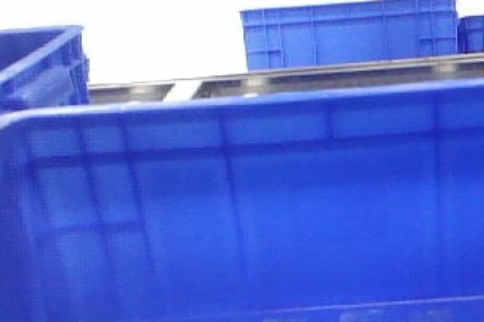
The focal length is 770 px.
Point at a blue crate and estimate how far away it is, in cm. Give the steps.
Location: (403, 29)
Opposite edges: (246, 40), (456, 24)
Span in the image = sqrt((456 - 246)**2 + (40 - 24)**2) = 211 px
Real span ~ 42.6 cm
Depth = focal length * real span / span in the image = 770 * 42.6 / 211 = 155.5 cm
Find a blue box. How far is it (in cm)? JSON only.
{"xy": [29, 62], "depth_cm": 67.6}
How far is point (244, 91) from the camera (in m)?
1.186
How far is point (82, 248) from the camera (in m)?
0.539
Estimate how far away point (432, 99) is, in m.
0.500
